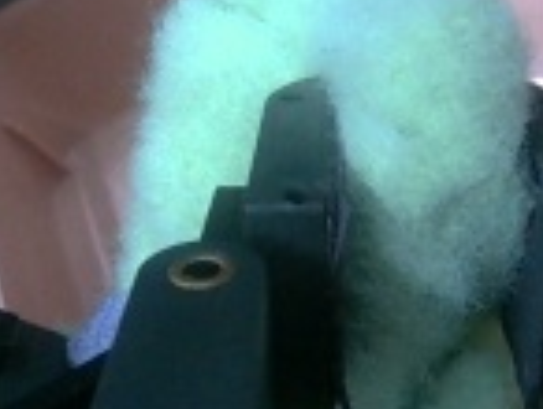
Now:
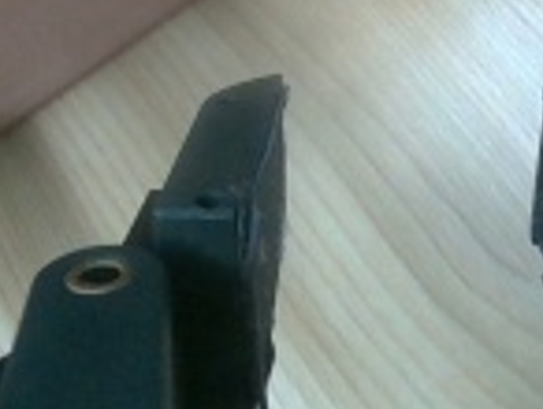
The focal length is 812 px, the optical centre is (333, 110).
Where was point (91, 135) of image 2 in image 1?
out of view
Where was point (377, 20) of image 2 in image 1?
out of view
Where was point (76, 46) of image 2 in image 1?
out of view
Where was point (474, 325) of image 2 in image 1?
out of view
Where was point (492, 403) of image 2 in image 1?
out of view
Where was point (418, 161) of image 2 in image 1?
out of view
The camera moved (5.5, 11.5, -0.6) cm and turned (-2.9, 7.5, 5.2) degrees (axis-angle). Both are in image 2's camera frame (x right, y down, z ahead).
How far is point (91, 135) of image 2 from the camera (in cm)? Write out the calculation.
Match in image 1: out of view, so can't triangulate
Depth: about 24.7 cm
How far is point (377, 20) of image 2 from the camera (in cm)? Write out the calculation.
Match in image 1: out of view, so can't triangulate
Depth: about 24.5 cm
